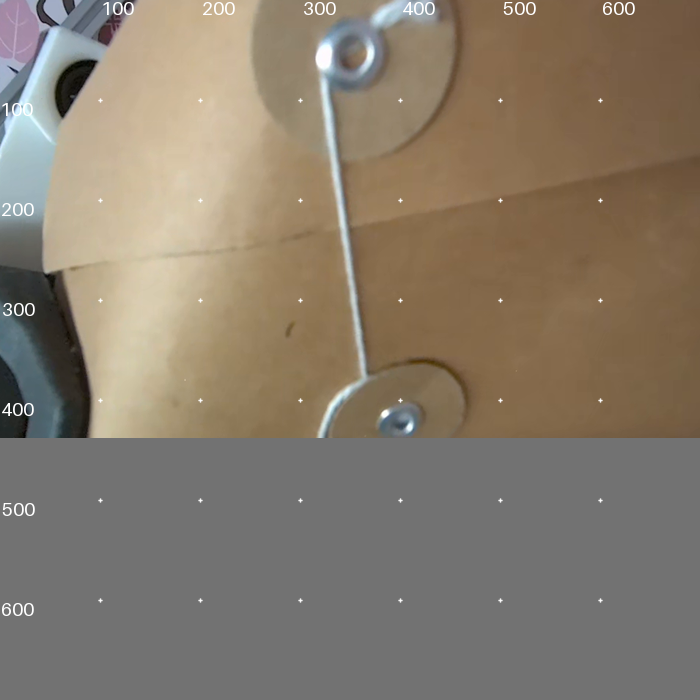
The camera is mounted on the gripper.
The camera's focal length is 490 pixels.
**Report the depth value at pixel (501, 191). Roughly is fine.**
It's 7 centimeters away.

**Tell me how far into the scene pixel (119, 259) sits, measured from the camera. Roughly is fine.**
Roughly 8 centimeters.

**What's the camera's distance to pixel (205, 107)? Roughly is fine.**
Estimated at 7 centimeters.

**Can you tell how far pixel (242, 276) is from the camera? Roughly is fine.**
Pixel (242, 276) sits about 7 centimeters away.

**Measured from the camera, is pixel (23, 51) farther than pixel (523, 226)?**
Yep

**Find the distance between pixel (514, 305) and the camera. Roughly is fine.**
Maybe 7 centimeters.

